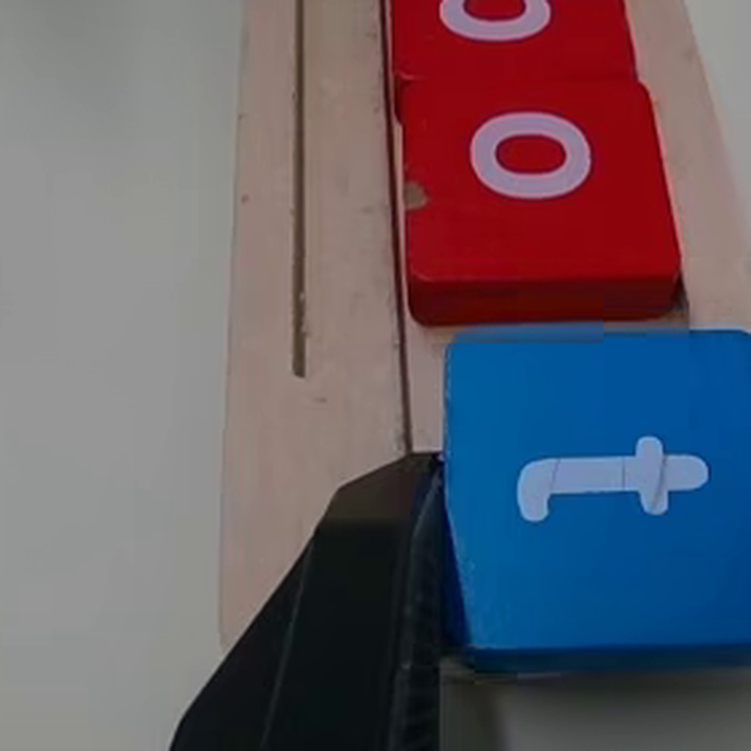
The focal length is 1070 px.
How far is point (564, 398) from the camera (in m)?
0.10
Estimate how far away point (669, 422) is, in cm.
9.5
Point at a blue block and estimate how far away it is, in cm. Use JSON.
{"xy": [615, 486], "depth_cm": 9.2}
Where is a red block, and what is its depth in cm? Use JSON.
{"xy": [537, 210], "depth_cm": 12.1}
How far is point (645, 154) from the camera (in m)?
0.13
